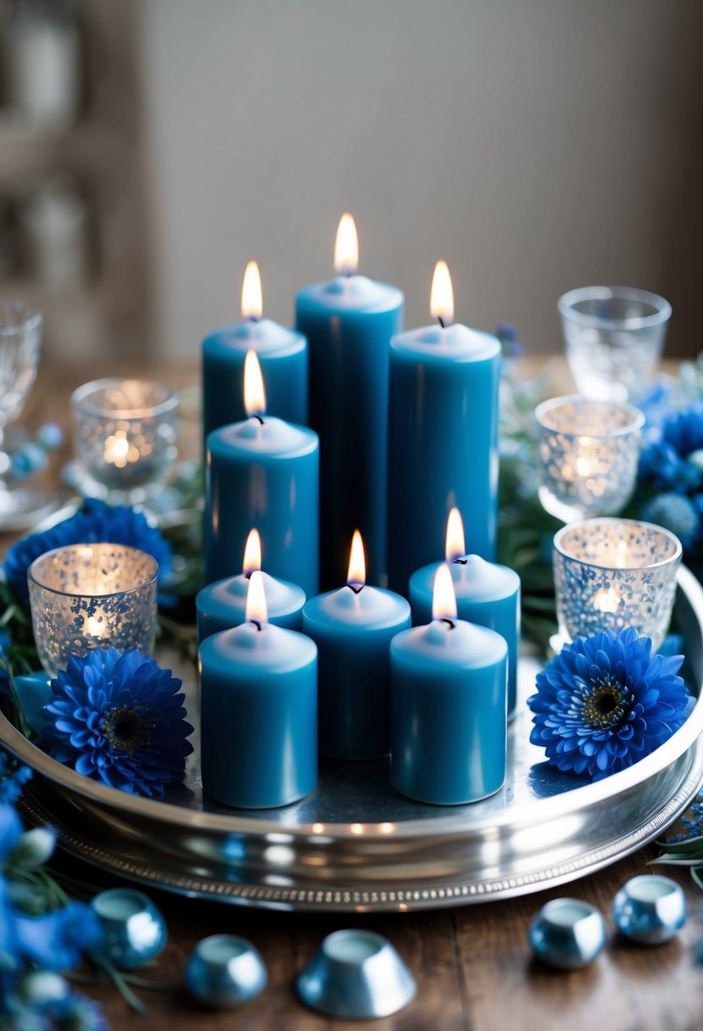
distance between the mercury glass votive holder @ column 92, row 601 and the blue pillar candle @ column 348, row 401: 20.9 cm
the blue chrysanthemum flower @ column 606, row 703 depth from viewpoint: 104.6 cm
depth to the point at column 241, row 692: 98.8 cm
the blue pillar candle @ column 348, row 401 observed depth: 117.7 cm
